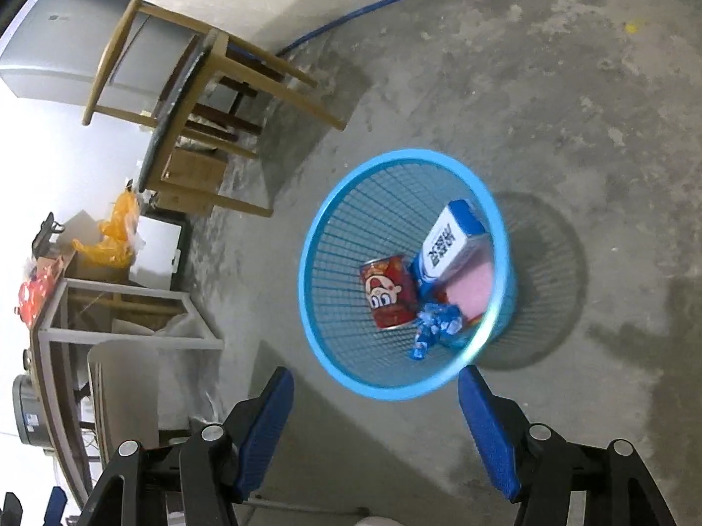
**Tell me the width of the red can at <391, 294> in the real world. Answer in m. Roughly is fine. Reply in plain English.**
Measured across, the red can at <391, 294> comes to 0.06 m.

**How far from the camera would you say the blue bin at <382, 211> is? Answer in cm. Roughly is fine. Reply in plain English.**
Relative to the camera, the blue bin at <382, 211> sits at a depth of 40 cm.

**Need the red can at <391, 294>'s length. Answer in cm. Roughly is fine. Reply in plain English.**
The overall length of the red can at <391, 294> works out to 9 cm.

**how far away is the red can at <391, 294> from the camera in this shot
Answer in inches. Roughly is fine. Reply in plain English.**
From where the picture was taken, the red can at <391, 294> is about 15 in away.

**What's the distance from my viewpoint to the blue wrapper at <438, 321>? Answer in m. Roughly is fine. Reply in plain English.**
The camera sees the blue wrapper at <438, 321> at a depth of 0.39 m.

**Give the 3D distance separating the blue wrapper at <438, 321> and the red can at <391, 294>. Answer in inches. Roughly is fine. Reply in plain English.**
Measured point to point, the blue wrapper at <438, 321> and the red can at <391, 294> are 3 in apart.

